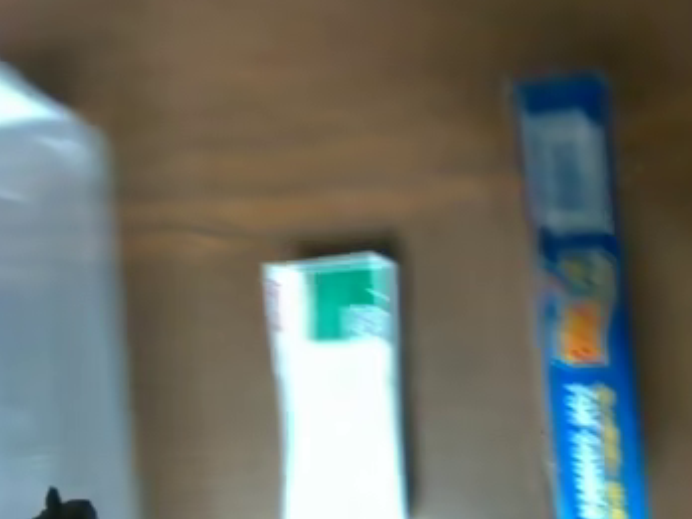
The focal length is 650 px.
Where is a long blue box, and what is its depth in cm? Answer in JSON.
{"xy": [589, 354], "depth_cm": 18.7}
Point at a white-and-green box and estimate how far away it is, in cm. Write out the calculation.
Location: (341, 394)
Opposite edges: (280, 402), (401, 395)
Size in the image = sqrt((401 - 280)**2 + (402 - 395)**2) = 121 px
Real size ~ 5.3 cm
Distance from the camera = focal length * real size / size in the image = 650 * 5.3 / 121 = 28.5 cm
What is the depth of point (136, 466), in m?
0.314
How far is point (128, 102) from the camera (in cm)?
32.4
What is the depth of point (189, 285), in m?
0.314
